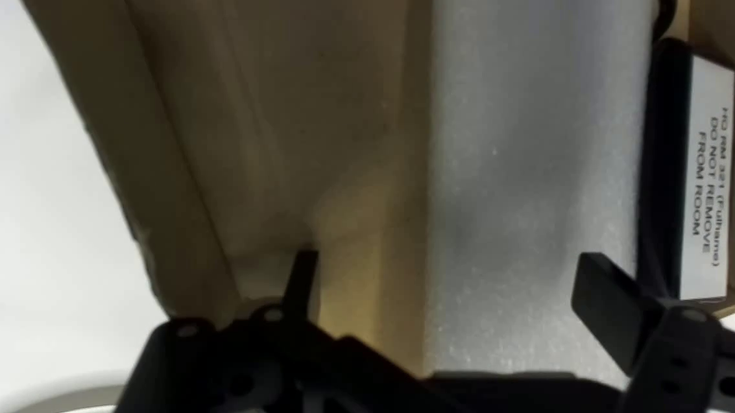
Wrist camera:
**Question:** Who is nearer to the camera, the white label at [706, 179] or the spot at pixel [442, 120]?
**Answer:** spot at pixel [442, 120]

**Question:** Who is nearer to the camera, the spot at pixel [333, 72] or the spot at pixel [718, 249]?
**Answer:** spot at pixel [333, 72]

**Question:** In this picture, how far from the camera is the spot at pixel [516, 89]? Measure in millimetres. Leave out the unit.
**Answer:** 176

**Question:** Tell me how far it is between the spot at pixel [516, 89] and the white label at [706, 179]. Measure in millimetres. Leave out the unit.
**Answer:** 101

